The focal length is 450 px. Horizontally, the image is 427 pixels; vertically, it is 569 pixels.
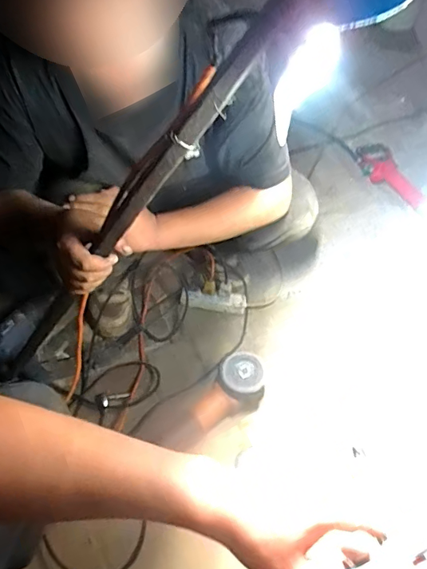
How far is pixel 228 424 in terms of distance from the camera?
936 mm

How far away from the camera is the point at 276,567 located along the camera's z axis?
1.094ft

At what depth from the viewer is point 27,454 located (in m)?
0.336

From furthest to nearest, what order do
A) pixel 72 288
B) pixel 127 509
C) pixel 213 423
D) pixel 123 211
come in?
pixel 213 423, pixel 72 288, pixel 123 211, pixel 127 509

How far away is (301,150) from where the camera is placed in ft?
5.166

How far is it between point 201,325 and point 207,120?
0.707 meters

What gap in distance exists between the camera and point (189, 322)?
1101 mm

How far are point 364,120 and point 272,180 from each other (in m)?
1.154

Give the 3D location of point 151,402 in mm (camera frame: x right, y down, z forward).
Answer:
(-134, 254, 950)

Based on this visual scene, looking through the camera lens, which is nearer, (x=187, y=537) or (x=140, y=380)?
(x=187, y=537)

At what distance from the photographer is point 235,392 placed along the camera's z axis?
92.1cm

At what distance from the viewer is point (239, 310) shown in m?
1.130

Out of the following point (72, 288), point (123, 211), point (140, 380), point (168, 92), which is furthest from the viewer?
point (140, 380)

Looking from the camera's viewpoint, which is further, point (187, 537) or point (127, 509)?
point (187, 537)

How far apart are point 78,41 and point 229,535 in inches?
27.82

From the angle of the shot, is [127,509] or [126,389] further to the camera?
[126,389]

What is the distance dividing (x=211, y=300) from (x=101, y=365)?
311 mm

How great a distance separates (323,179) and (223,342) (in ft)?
2.469

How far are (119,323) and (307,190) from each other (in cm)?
51.6

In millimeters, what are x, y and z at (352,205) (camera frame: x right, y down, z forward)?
(454, -257, 1468)

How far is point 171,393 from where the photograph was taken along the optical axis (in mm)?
1003

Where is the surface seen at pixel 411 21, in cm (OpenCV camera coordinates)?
(91.0, -120.9, 209.8)

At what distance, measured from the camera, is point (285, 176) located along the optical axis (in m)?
0.784
